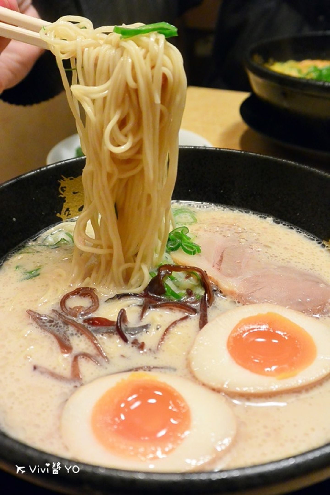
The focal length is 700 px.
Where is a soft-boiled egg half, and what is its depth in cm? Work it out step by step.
Position in the image: (147, 423)
Edge pixels: (61, 419), (235, 426)
Size in pixels = √((235 − 61)² + (426 − 419)²) = 174 px
Real size ≈ 6.1 cm
Depth = focal length × real size ÷ size in pixels = 700 × 6.1 ÷ 174 = 24.5 cm
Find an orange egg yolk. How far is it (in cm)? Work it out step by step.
Position in the image: (141, 419)
Edge pixels: (91, 419), (190, 419)
Size in pixels = 190 − 91 = 99 px
Real size ≈ 3.5 cm
Depth = focal length × real size ÷ size in pixels = 700 × 3.5 ÷ 99 = 24.7 cm
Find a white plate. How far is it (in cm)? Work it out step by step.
Position in the image: (74, 142)
Edge pixels: (49, 152), (203, 137)
Size in pixels = √((203 − 49)² + (152 − 137)²) = 155 px
Real size ≈ 9.6 cm
Depth = focal length × real size ÷ size in pixels = 700 × 9.6 ÷ 155 = 43.4 cm
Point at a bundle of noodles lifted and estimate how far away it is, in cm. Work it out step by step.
Position in the image: (122, 145)
Edge pixels: (110, 26), (128, 287)
Size in pixels = √((128 − 110)² + (287 − 26)²) = 262 px
Real size ≈ 10.9 cm
Depth = focal length × real size ÷ size in pixels = 700 × 10.9 ÷ 262 = 29.1 cm
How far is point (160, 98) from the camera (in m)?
0.282
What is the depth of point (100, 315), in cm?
30.1
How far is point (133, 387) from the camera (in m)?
0.255
